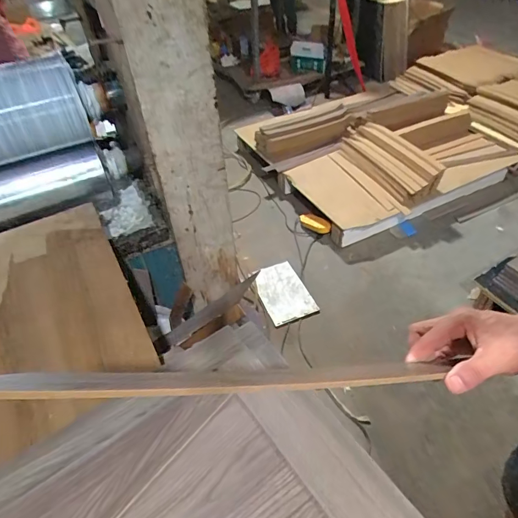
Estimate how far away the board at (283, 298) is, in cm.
162.6
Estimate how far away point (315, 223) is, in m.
1.850
